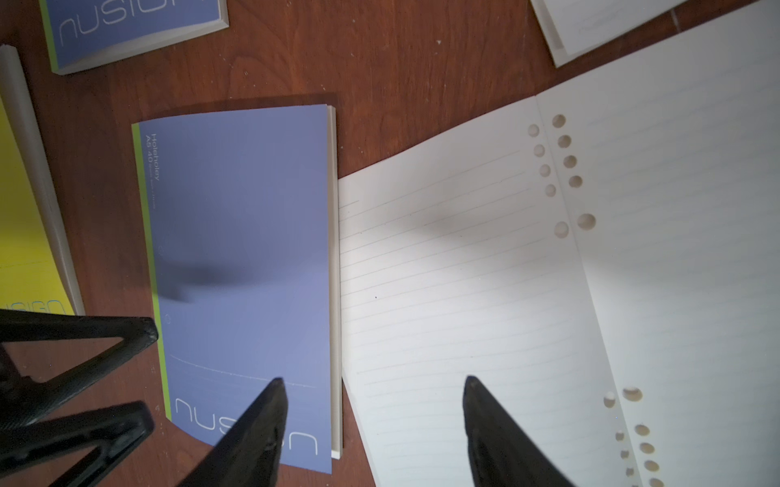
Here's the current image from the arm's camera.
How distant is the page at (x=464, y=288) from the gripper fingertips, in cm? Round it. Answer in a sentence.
Right now, the page at (x=464, y=288) is 8 cm from the gripper tips.
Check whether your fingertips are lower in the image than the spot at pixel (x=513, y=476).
No.
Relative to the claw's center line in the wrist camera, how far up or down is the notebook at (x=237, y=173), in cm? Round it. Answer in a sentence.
On the wrist cam picture, the notebook at (x=237, y=173) is away from where the fingers aim, vertically, by 5 cm up.
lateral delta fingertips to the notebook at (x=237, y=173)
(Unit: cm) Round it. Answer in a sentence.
Seen from the wrist camera, the notebook at (x=237, y=173) is offset from the fingertips by 9 cm left.
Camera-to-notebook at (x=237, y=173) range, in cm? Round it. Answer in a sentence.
The z-distance from the camera to the notebook at (x=237, y=173) is 18 cm.
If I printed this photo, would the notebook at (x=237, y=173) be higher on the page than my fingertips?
Yes.
